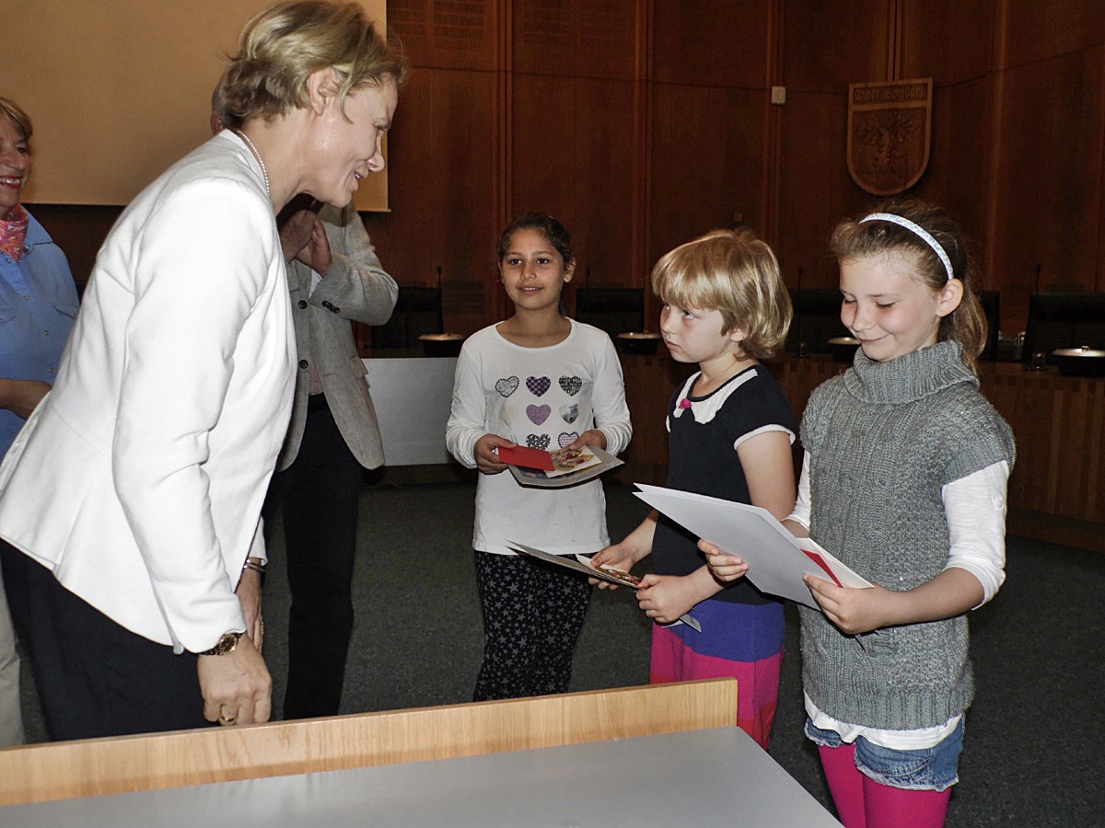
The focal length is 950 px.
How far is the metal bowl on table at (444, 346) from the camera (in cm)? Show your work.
Endpoints: (417, 340), (464, 340)
Real size ≈ 27.8 cm
Apparent size = 464 - 417 = 47 px
Distance = focal length × real size / apparent size = 950 × 27.8 / 47 = 561.9 cm
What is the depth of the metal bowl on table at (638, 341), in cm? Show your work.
Endpoints: (617, 341), (660, 341)
Real size ≈ 26.5 cm
Apparent size = 660 - 617 = 43 px
Distance = focal length × real size / apparent size = 950 × 26.5 / 43 = 585.5 cm
